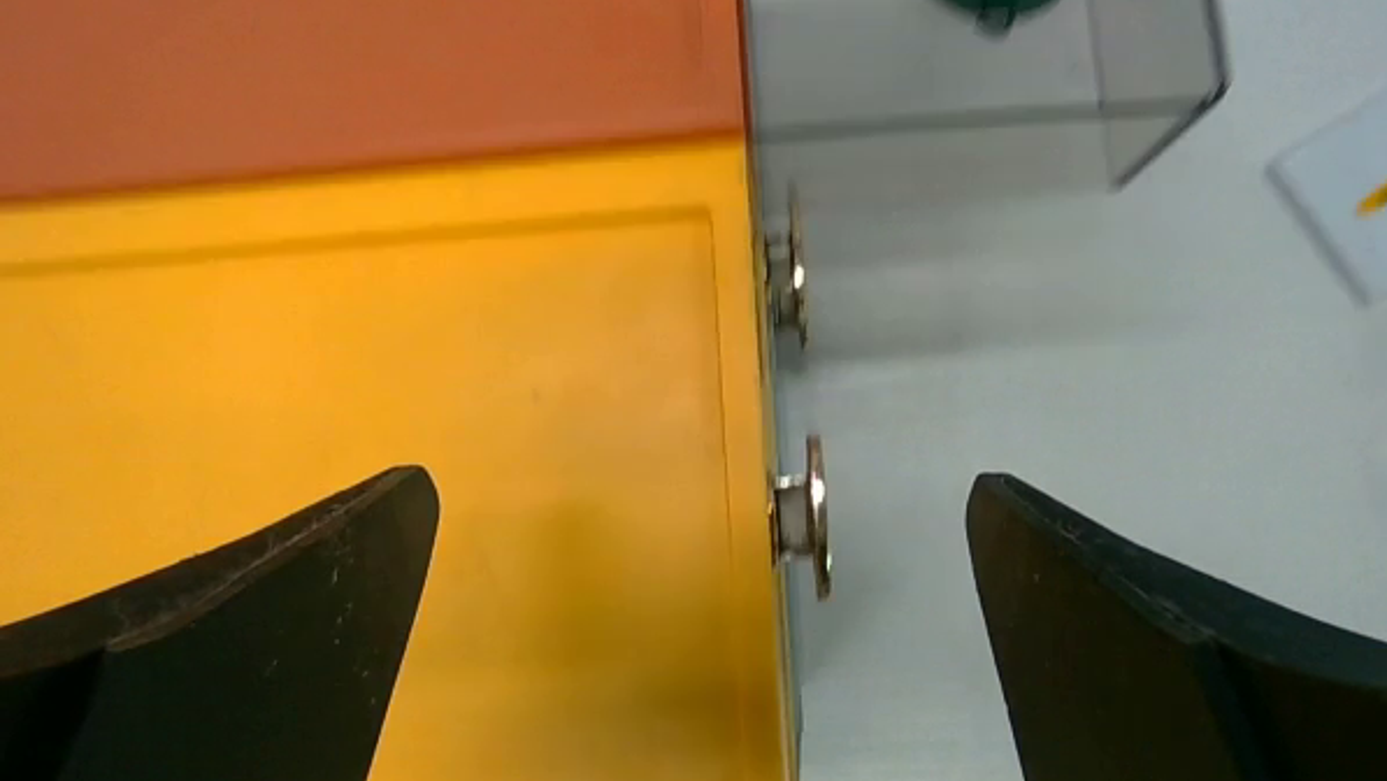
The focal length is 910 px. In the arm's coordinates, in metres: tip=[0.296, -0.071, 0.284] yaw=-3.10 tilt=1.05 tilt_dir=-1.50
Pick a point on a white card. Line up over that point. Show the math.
White card: pixel (1385, 184)
Going straight down, the gripper lands at: (718, 497)
Offset right in the picture ≈ 0.280 m
Offset up in the picture ≈ 0.146 m
Picture right, in the arm's axes = (cos(yaw), sin(yaw)) = (cos(-3.10), sin(-3.10)) = (-0.999, -0.042)
Picture up, in the arm's axes = (-sin(yaw), cos(yaw)) = (0.042, -0.999)
Move = offset right × picture right + offset up × picture up = 0.280 × (-0.999, -0.042) + 0.146 × (0.042, -0.999) = (-0.274, -0.158) m
Target = tip + move = (0.296, -0.071) + (-0.274, -0.158) = (0.022, -0.229) m
Distance to move = √((-0.274)² + (-0.158)²) = 0.316 m
Lined up to begin with (within 0.02 m)? 0.316 ≥ 0.02, so no
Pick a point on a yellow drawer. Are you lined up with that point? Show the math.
Yellow drawer: pixel (535, 328)
Going straight down, the gripper lands at: (718, 497)
Offset right in the picture ≈ -0.040 m
Offset up in the picture ≈ 0.036 m
Picture right, in the arm's axes = (cos(yaw), sin(yaw)) = (cos(-3.10), sin(-3.10)) = (-0.999, -0.042)
Picture up, in the arm's axes = (-sin(yaw), cos(yaw)) = (0.042, -0.999)
Move = offset right × picture right + offset up × picture up = -0.040 × (-0.999, -0.042) + 0.036 × (0.042, -0.999) = (0.041, -0.034) m
Target = tip + move = (0.296, -0.071) + (0.041, -0.034) = (0.337, -0.105) m
Distance to move = √(0.041² + (-0.034)²) = 0.053 m
Lined up (within 0.02 m)? 0.053 ≥ 0.02, so no
